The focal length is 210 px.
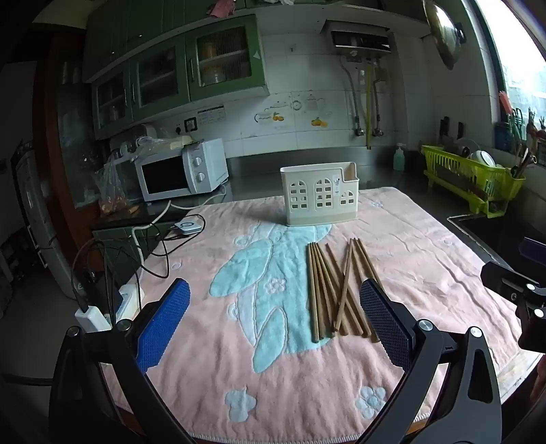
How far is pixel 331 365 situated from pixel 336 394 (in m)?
0.040

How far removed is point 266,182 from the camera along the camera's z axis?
1051mm

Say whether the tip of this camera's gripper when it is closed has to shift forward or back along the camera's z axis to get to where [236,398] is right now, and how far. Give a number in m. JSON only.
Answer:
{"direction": "forward", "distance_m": 0.044}

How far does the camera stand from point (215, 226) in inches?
23.55

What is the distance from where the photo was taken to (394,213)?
20.96 inches

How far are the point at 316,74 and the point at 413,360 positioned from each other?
53.08 inches

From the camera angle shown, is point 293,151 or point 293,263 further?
point 293,151

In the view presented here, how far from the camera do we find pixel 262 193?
876 mm

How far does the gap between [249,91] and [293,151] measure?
18.23 inches

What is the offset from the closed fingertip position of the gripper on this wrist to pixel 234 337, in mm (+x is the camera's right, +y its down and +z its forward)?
(-56, 128, 129)

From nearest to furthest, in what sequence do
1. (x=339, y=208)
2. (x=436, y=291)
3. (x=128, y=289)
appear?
(x=436, y=291) < (x=128, y=289) < (x=339, y=208)

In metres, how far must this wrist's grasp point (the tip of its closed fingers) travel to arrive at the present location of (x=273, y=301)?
0.212

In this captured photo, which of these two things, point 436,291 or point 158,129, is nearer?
point 436,291

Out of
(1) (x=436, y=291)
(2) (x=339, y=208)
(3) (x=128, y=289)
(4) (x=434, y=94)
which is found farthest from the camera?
(4) (x=434, y=94)

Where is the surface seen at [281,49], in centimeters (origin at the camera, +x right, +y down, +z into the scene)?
(3.9, -103.1, 95.3)

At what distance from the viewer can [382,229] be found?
471 millimetres

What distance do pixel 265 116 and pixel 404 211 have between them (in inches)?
37.67

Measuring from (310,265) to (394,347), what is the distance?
1.055 ft

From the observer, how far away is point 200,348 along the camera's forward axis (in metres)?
0.241

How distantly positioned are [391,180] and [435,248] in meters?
0.621

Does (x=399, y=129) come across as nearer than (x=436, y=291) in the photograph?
No

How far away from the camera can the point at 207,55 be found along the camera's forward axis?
763 mm

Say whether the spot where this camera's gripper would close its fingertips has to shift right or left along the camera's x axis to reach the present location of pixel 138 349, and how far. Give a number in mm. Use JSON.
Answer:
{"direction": "left", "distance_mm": 49}

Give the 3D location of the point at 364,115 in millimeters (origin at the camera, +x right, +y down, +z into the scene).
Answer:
(553, -650, 1097)

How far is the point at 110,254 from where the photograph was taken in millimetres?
944

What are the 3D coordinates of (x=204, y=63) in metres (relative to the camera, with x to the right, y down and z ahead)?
(-0.343, -0.767, 0.772)

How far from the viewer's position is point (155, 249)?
1.657 feet
